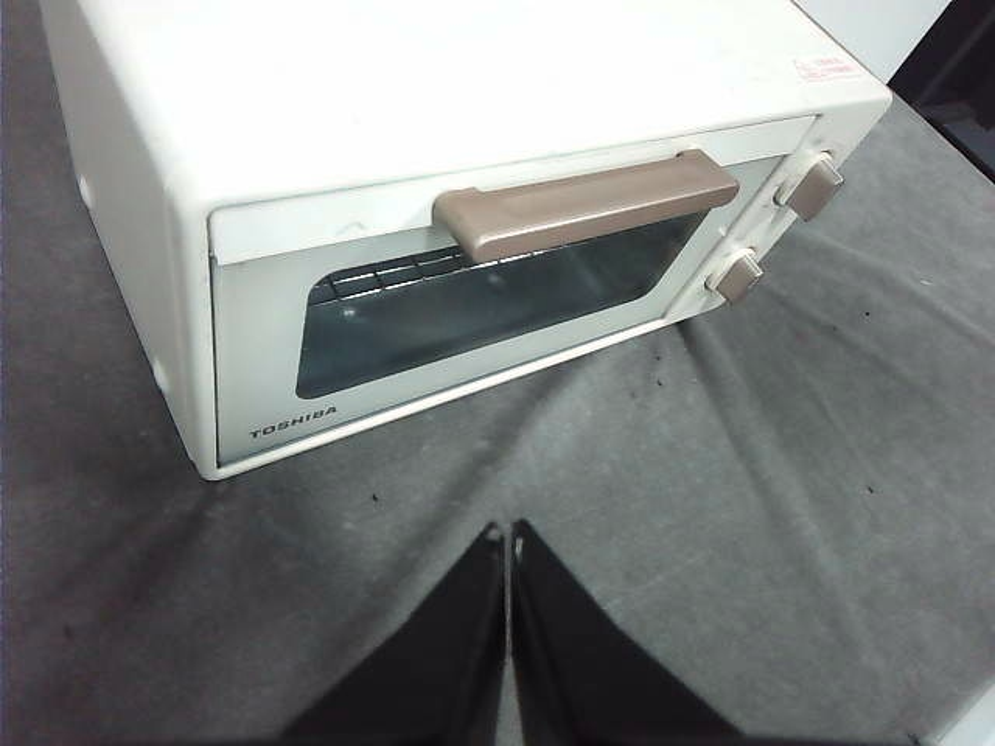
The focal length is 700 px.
Q1. Give me the in-plane correction for aiming the gripper at the handle near (530, 218). Use m.
A1. Right: 0.007 m; up: 0.035 m

Q2. Determine the axial distance between the fingertips and the handle near (530, 218). Use m.
A2. 0.149 m

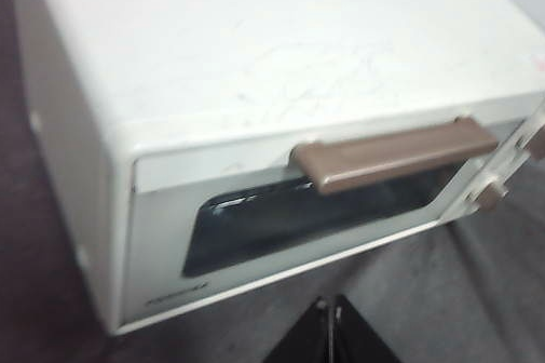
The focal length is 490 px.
Q3. Determine the axial distance between the fingertips and the handle near (339, 165). Use m.
A3. 0.125 m

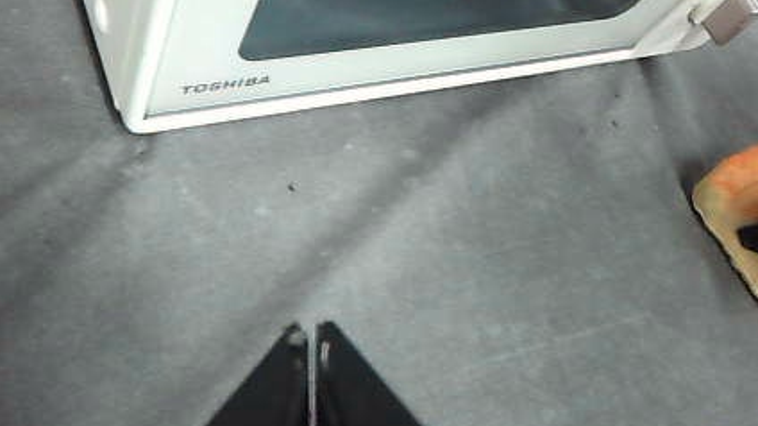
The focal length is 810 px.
Q4. Determine the axial distance between the fingertips and the bread near (755, 187). Use m.
A4. 0.306 m

